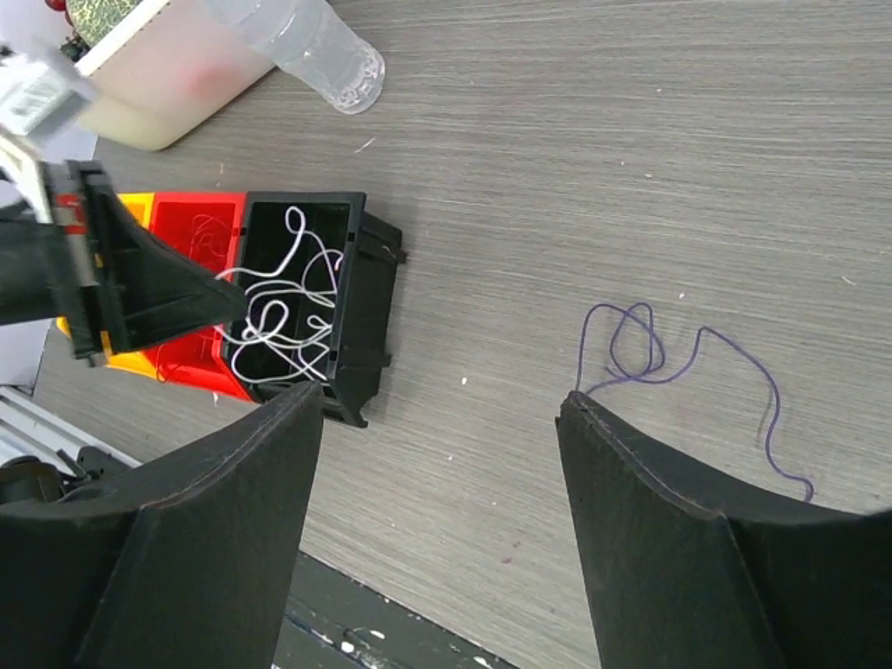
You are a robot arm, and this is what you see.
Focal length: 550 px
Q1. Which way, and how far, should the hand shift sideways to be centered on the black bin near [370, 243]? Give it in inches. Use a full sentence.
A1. The lateral shift required before the jaws line up with the black bin near [370, 243] is 2.3 in to the left.

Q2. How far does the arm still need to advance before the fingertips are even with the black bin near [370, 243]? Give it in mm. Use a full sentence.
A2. For the fingertips to be even with the black bin near [370, 243], the arm must advance 237 mm.

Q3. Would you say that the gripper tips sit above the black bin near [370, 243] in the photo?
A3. No.

